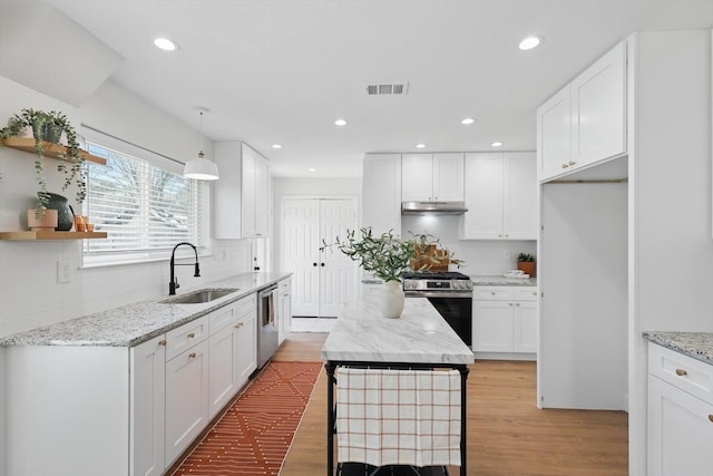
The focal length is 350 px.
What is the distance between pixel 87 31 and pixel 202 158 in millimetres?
1178

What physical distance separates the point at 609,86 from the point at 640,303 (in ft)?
4.07

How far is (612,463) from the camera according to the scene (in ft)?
7.22

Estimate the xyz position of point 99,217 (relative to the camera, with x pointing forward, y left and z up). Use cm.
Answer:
(245, 181, 14)

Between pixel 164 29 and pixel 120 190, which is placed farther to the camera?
pixel 120 190

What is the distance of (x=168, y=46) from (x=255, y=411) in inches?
104

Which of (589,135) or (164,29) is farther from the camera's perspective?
(589,135)

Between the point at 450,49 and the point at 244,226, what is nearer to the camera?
the point at 450,49

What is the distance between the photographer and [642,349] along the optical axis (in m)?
1.88

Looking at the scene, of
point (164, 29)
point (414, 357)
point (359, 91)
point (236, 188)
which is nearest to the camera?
point (414, 357)

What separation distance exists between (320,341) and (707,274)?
155 inches

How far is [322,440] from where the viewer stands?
2.41 m

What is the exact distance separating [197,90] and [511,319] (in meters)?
3.85

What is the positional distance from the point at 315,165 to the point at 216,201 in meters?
1.77

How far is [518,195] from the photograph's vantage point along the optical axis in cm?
439

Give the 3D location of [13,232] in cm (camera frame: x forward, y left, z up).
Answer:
(168, 165, 3)

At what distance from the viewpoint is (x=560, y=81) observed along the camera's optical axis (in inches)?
96.0

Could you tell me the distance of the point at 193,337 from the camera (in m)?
2.26

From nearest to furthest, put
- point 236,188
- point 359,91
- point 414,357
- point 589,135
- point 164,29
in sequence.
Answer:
point 414,357 → point 164,29 → point 589,135 → point 359,91 → point 236,188

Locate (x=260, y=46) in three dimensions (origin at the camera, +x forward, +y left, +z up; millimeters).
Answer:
(1991, 550, 1093)

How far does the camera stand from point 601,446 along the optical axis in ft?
7.79

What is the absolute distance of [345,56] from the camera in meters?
2.11

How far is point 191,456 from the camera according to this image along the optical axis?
7.39 feet
